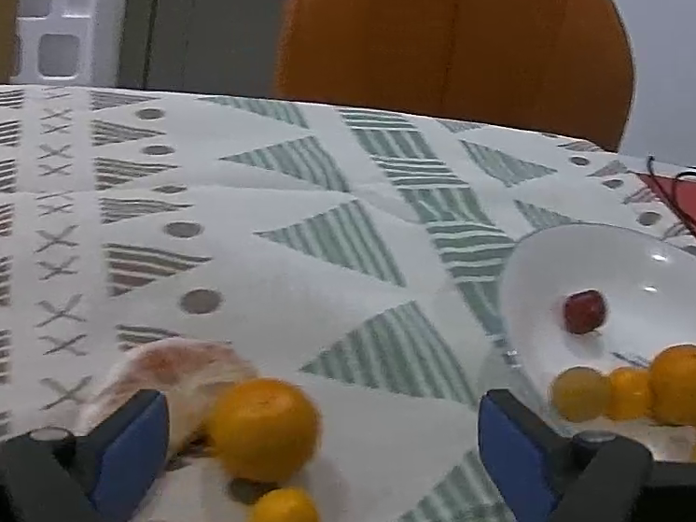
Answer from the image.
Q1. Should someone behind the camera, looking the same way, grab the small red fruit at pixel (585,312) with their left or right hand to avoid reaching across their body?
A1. right

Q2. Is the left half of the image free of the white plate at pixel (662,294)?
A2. yes

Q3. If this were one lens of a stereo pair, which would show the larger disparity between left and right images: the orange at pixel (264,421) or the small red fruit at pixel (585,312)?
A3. the orange

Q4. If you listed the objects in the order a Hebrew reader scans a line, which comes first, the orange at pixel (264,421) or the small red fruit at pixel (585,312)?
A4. the small red fruit

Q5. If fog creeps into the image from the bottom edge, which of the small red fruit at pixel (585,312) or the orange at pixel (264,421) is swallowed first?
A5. the orange

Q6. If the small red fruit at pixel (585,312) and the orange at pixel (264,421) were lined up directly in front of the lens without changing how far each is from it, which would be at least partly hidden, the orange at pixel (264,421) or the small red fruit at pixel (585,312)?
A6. the small red fruit

